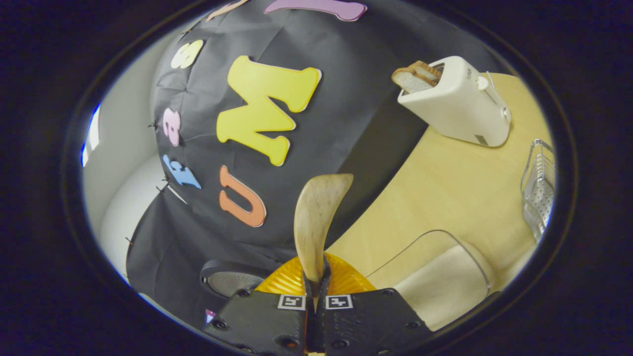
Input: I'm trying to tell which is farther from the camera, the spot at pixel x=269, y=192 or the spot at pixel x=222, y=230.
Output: the spot at pixel x=222, y=230
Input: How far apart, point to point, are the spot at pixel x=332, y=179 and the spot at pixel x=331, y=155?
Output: ~39.0 centimetres
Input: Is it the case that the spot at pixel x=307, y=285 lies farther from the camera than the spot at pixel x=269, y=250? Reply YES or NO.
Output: NO
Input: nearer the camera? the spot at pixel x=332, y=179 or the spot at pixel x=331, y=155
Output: the spot at pixel x=332, y=179
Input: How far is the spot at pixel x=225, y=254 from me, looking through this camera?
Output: ~94.1 centimetres
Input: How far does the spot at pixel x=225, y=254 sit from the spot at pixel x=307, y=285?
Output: ~113.8 centimetres
